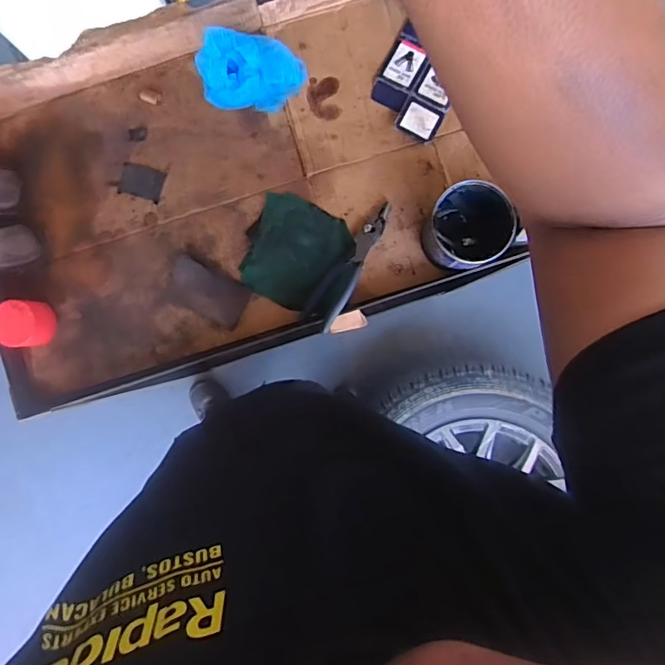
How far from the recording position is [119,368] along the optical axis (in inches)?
28.45

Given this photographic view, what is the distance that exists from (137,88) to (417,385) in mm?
896

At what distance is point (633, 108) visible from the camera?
7.47 inches

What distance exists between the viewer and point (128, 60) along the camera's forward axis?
699mm

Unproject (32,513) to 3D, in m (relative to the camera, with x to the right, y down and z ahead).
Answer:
(-0.974, 0.588, 1.615)

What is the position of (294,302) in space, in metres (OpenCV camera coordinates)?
(-0.053, -0.042, 0.692)

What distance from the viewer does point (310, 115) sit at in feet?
2.323

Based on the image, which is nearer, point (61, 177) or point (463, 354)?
point (61, 177)

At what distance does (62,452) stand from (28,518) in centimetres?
22.8

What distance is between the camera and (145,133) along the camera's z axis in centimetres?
72.0

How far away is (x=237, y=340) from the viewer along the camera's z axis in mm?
714

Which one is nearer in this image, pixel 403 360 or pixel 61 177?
pixel 61 177

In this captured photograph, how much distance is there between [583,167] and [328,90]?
23.33 inches

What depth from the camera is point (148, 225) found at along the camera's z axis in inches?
28.10

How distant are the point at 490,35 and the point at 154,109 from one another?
666 millimetres

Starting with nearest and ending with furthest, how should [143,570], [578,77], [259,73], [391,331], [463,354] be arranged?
1. [578,77]
2. [143,570]
3. [259,73]
4. [463,354]
5. [391,331]

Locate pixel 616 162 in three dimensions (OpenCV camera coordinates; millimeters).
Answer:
(116, -69, 203)

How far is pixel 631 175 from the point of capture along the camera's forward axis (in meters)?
0.207

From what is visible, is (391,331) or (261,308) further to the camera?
(391,331)

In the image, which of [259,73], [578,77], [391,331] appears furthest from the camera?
[391,331]

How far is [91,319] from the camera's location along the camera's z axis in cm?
73.3

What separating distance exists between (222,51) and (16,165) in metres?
0.350

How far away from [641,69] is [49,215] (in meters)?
0.764
